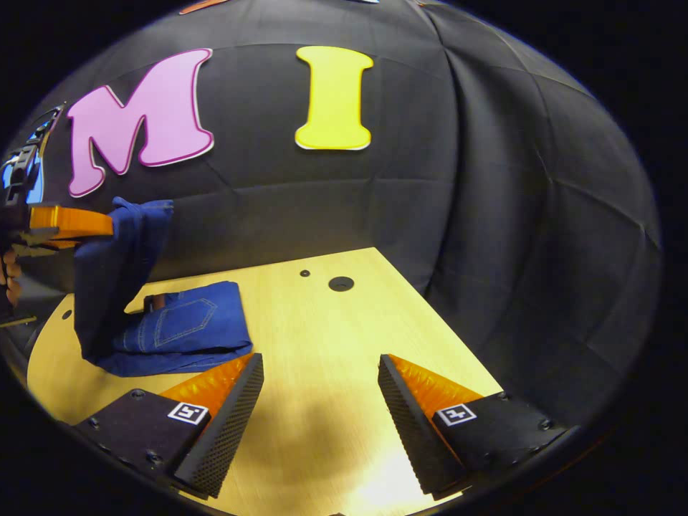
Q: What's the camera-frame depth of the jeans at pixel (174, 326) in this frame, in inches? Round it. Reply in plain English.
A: In this image, the depth of the jeans at pixel (174, 326) is roughly 12 in.
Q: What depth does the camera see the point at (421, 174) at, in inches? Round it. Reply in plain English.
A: The camera sees the point at (421, 174) at a depth of 20 in.
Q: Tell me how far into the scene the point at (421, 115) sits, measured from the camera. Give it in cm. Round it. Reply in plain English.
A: From the viewpoint of this photo, the point at (421, 115) is 42 cm away.
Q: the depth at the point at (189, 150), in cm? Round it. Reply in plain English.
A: Seen from the camera, the point at (189, 150) lies at a depth of 30 cm.
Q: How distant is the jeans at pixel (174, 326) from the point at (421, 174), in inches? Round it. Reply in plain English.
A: A straight line from the point at (421, 174) to the jeans at pixel (174, 326) would be 25 in long.
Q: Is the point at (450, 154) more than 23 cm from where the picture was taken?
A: yep
